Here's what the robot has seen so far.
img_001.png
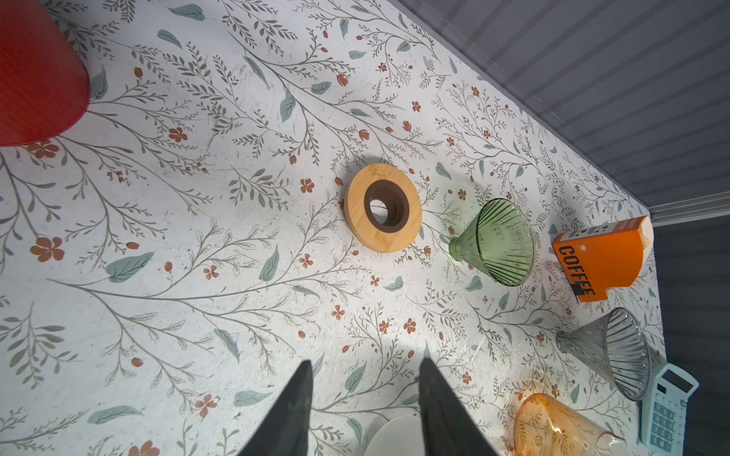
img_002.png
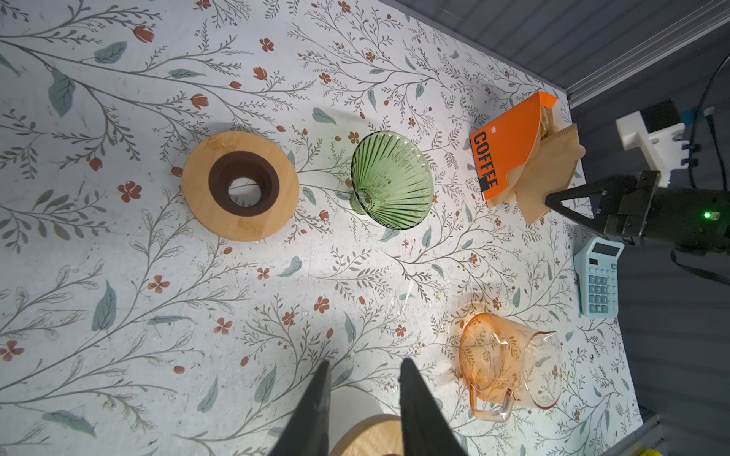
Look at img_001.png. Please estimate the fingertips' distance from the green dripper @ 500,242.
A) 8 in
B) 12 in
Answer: B) 12 in
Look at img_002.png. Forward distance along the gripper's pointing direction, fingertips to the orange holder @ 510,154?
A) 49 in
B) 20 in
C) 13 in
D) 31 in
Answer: C) 13 in
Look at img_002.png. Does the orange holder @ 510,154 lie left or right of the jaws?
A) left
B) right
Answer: B) right
